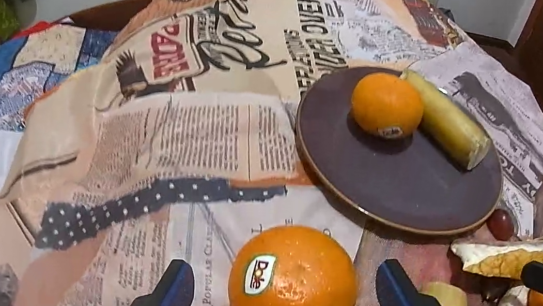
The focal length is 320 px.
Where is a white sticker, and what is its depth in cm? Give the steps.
Position in the image: (261, 268)
Edges: (253, 295), (263, 255)
Span in the image = √((263 − 253)² + (295 − 255)²) = 41 px
Physical span ≈ 1.9 cm
Depth = focal length × physical span / span in the image = 320 × 1.9 / 41 = 14.8 cm
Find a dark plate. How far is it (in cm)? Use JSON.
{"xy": [404, 184], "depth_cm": 24.0}
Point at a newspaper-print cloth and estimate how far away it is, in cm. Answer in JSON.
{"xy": [132, 174], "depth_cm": 21.9}
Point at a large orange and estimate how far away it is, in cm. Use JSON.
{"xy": [292, 282], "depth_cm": 13.6}
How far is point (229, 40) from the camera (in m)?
0.388
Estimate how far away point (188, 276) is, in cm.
10.8
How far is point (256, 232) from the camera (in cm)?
19.7
